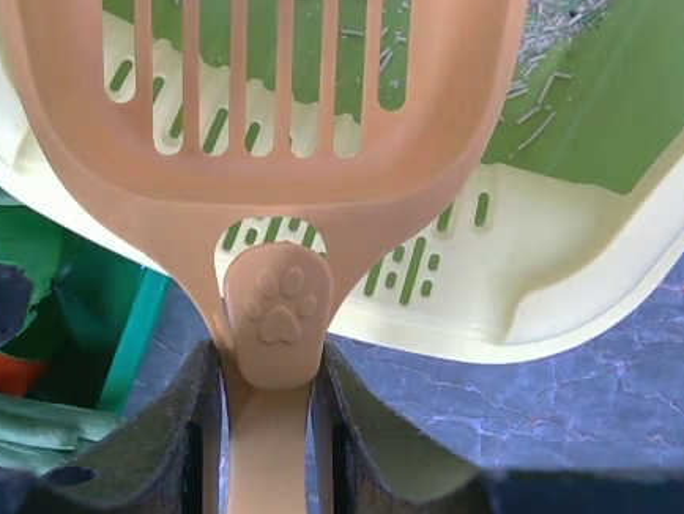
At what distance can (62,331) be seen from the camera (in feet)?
0.967

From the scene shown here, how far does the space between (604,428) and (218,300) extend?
0.295m

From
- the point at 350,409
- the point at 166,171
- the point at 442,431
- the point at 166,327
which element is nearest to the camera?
the point at 350,409

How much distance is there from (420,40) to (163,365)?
243 mm

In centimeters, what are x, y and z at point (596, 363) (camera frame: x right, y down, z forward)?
(13.4, 5.7, 34.0)

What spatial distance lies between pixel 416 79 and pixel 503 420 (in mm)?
248

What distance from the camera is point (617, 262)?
0.210 meters

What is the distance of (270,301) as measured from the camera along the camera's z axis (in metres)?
0.123

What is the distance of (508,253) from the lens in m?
0.220

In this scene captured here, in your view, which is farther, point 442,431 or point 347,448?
point 442,431

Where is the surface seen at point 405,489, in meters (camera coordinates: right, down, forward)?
(0.007, 0.025, 0.066)

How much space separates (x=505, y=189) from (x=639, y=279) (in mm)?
53

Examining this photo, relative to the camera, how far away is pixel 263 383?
13.1cm

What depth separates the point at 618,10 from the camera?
27.9 cm

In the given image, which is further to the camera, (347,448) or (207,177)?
(207,177)

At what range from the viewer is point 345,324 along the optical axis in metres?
0.233

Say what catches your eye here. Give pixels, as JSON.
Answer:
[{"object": "orange slotted scoop", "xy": [265, 57]}]

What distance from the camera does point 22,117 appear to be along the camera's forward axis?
0.188 meters
